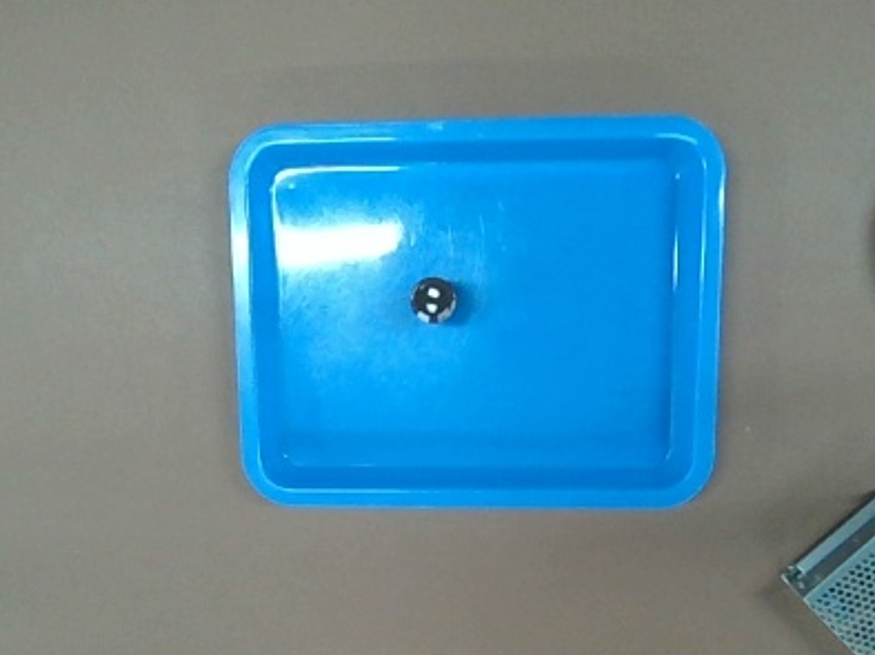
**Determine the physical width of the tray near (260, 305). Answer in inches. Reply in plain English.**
Measured across, the tray near (260, 305) comes to 13.2 inches.

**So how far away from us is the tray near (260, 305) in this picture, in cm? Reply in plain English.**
The tray near (260, 305) lies at roughly 61.5 centimeters from the camera.

